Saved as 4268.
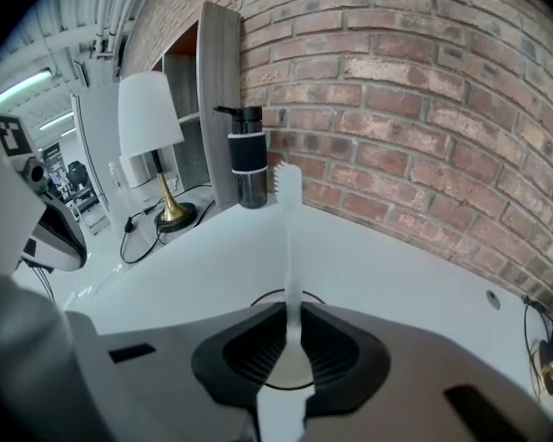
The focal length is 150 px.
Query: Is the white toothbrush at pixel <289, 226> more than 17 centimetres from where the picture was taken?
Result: yes
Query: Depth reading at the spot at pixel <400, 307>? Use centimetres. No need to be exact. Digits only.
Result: 18
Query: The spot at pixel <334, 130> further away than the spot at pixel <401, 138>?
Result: yes
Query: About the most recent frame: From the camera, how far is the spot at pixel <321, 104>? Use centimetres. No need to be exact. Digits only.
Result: 28
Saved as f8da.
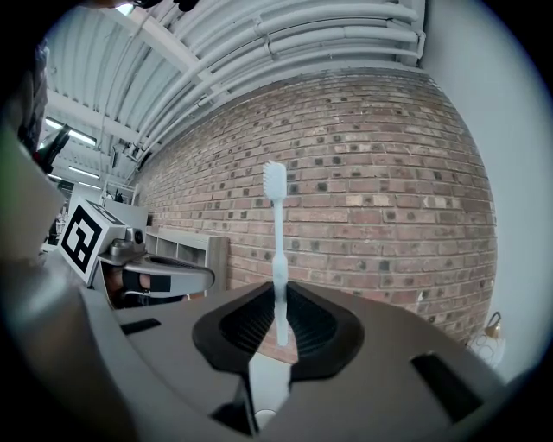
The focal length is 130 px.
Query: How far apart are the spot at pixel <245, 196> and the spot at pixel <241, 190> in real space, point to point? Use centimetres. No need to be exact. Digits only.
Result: 5
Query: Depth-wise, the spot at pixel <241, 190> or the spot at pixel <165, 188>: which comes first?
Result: spot at pixel <241, 190>
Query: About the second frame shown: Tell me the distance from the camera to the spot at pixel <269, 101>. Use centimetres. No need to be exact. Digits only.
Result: 73
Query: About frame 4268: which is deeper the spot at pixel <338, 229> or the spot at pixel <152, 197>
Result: spot at pixel <152, 197>
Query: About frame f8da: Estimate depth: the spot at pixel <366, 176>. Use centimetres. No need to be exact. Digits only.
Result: 45
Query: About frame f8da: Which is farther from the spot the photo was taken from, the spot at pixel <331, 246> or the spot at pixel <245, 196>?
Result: spot at pixel <245, 196>
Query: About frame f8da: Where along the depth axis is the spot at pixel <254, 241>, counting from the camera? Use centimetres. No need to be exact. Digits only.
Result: 59
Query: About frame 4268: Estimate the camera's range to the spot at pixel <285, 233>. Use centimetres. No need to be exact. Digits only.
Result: 34
